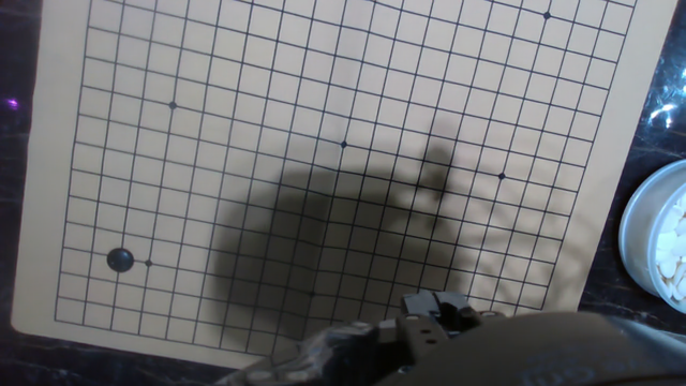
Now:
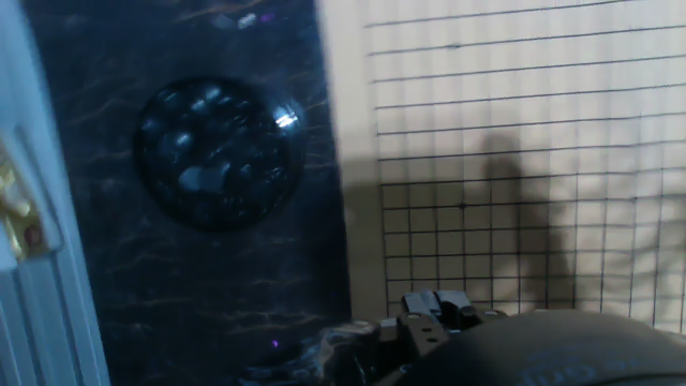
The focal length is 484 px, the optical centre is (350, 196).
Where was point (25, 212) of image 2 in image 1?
out of view
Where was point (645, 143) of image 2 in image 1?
[372, 93]
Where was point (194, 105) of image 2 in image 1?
out of view
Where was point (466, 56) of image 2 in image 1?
out of view
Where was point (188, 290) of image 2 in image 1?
out of view
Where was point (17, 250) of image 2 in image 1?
out of view
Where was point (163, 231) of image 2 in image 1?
out of view
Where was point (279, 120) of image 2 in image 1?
out of view
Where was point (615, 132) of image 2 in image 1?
[346, 74]
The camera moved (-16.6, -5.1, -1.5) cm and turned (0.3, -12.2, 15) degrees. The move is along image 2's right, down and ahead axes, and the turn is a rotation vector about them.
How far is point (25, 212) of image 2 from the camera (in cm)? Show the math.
Same point in image 1: out of view, so can't triangulate
Depth by eye ~ 43.4 cm
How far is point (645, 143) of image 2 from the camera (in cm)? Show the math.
Same point in image 1: (372, 93)
Lens distortion: small
Without the rotation = (372, 93) rotated by (-0.3, 12.2, -15) degrees = (448, 77)
Shift in x = 448 - 645 = -197 px
Pixels from centre = 448 - 350 = 98 px
Depth = (focal length * move right - pixels from centre * move ahead) / shift = (484 * (-16.6) - 98 * (-1.5)) / (-197) = (-8034.4 - (-147)) / (-197) = -7887.4 / (-197) = 40.0 cm
